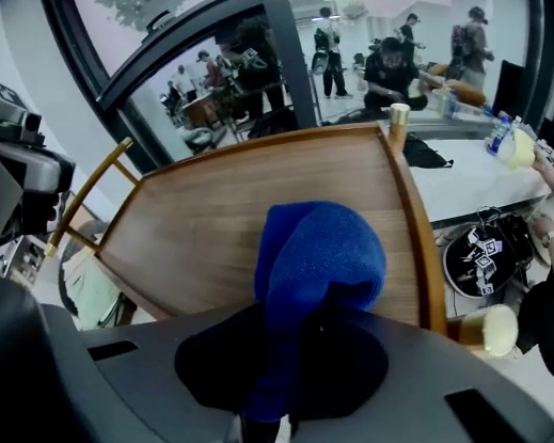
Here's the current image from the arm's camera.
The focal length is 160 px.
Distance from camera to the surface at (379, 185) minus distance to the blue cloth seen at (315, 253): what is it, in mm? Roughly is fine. 64
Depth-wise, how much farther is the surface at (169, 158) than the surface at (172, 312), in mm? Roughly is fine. 802
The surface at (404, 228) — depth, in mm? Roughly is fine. 113
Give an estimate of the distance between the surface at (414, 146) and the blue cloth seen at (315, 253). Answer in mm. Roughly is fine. 703
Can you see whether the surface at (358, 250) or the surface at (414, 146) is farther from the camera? surface at (414, 146)
